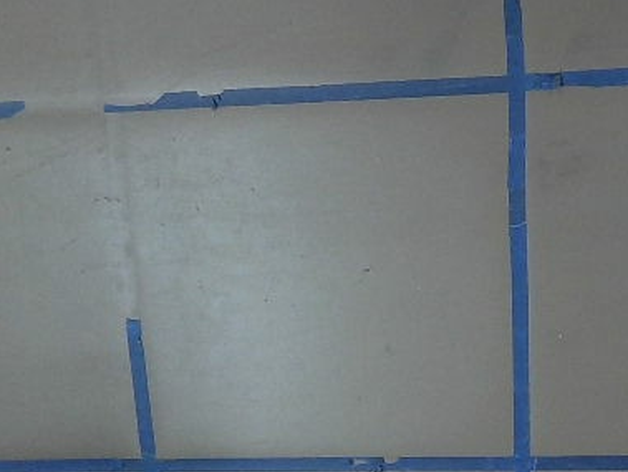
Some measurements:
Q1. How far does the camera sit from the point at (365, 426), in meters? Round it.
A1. 0.50 m

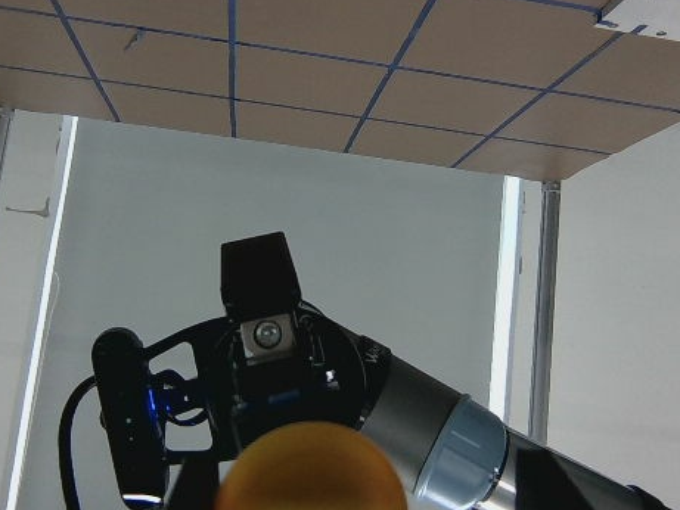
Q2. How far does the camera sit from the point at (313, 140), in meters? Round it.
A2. 1.41 m

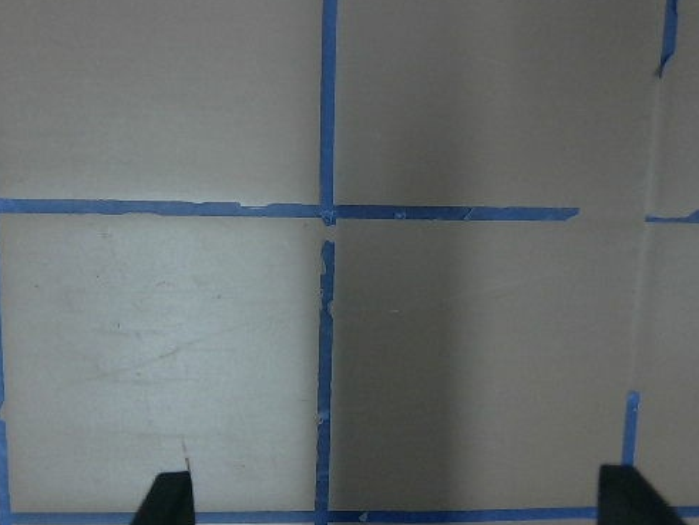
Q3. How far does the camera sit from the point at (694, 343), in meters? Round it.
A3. 0.52 m

